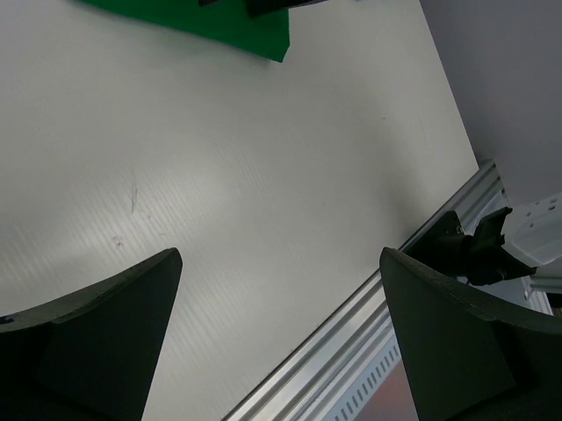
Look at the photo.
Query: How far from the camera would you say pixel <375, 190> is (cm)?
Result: around 49.9 cm
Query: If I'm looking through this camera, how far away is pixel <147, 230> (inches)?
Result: around 12.5 in
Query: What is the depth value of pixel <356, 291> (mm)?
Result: around 462 mm
